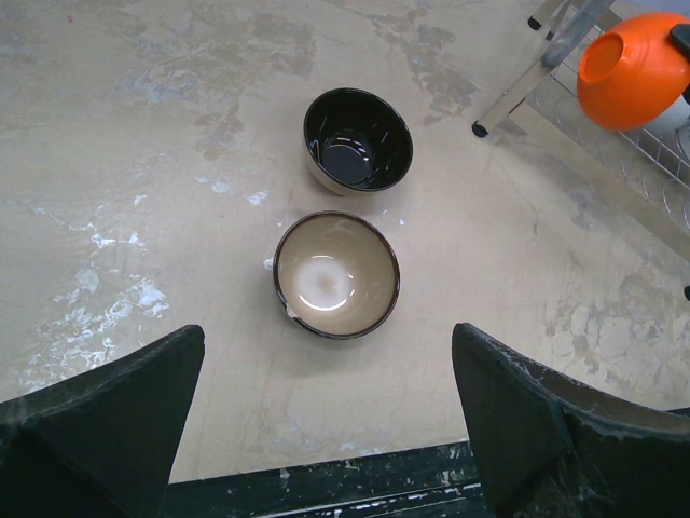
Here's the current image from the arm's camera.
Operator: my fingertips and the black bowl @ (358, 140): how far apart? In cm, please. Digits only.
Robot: 34.1
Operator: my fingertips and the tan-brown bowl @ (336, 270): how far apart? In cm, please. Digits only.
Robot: 25.9
